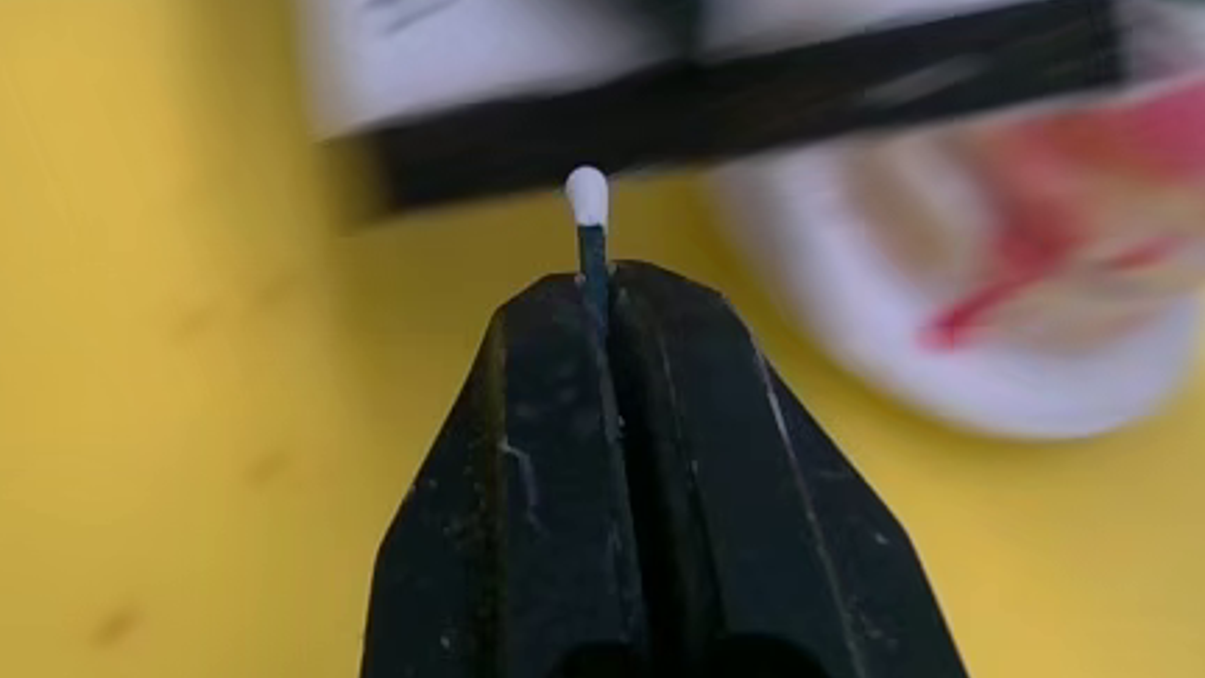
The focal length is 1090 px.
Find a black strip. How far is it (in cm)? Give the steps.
Pixel: (734, 113)
Opposite edges: (358, 174), (1145, 29)
Span in pixels = sqrt((1145 - 358)^2 + (174 - 29)^2) = 800 px
Physical span ≈ 8.2 cm
Distance = focal length * physical span / span in pixels = 1090 * 8.2 / 800 = 11.2 cm
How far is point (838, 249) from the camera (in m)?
0.196
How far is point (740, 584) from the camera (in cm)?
6.0
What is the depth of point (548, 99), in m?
0.112
